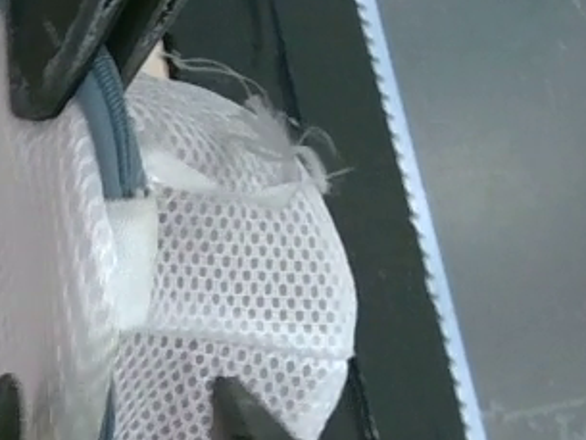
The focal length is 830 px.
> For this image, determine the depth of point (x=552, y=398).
0.461 metres
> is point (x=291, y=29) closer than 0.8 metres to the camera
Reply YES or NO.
YES
